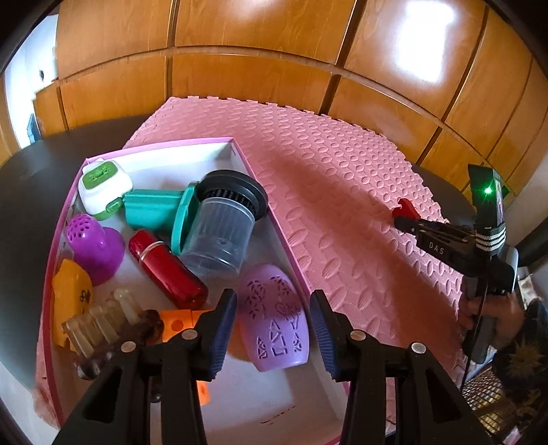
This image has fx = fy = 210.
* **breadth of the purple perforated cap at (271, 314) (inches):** 1.5
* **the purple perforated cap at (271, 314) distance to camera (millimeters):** 112
